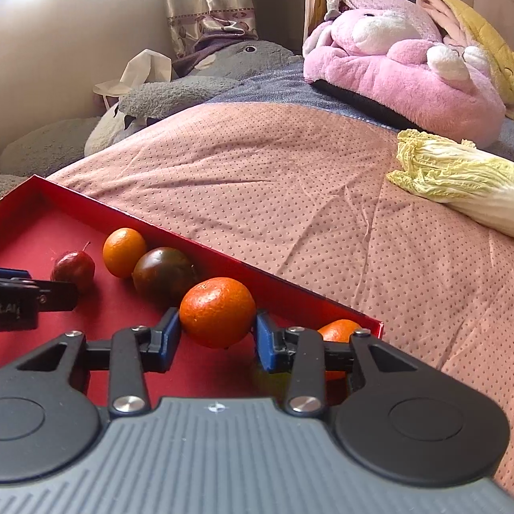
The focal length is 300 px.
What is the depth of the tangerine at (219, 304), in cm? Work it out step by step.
Physical size ≈ 3.4 cm
Endpoints: (205, 347), (228, 277)
Apparent size = √((228 − 205)² + (347 − 277)²) = 74 px
Depth = focal length × physical size / apparent size = 300 × 3.4 / 74 = 13.8 cm
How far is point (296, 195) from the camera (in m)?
0.261
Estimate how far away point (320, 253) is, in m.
0.221
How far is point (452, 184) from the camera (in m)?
0.228
